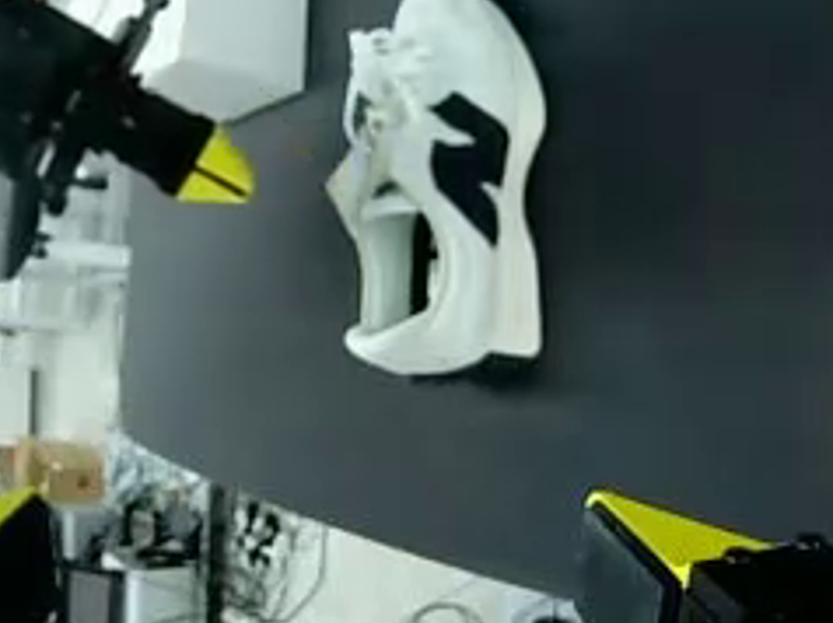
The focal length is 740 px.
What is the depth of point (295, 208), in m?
0.713
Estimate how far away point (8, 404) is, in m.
3.783
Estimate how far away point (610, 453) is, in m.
0.415
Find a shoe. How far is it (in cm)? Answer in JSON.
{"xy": [439, 194], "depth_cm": 44.5}
